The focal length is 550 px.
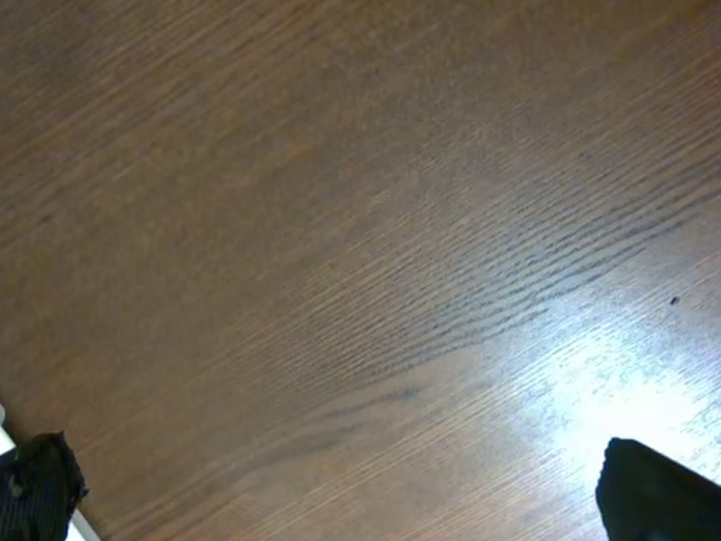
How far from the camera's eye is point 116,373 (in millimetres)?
265

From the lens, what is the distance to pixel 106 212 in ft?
0.813

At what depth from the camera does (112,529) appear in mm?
282

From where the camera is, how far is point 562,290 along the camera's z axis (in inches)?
11.14

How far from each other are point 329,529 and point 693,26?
30.9 cm

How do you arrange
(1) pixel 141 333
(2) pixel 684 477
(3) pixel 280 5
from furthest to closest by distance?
1. (1) pixel 141 333
2. (3) pixel 280 5
3. (2) pixel 684 477

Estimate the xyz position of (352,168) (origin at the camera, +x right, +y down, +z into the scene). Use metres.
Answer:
(-0.004, -0.048, 0.257)

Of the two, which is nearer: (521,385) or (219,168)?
(219,168)

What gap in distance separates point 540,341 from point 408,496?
0.108 meters

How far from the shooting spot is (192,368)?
269mm

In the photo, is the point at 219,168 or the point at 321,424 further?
the point at 321,424

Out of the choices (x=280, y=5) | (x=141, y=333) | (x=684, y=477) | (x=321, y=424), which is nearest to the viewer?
(x=684, y=477)

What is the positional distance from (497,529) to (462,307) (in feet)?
0.429

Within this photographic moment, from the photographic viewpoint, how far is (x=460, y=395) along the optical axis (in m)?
0.289

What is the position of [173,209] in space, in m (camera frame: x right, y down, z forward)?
(-0.087, -0.028, 0.251)

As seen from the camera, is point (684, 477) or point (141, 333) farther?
point (141, 333)

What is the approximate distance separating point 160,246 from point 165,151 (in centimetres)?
4.4

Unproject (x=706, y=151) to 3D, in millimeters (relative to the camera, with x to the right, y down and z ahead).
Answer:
(170, -58, 276)

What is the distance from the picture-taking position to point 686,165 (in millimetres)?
276

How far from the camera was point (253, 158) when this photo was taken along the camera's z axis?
9.87 inches

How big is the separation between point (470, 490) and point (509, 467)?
0.025m

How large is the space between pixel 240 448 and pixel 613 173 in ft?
0.759

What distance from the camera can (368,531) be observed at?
300 millimetres
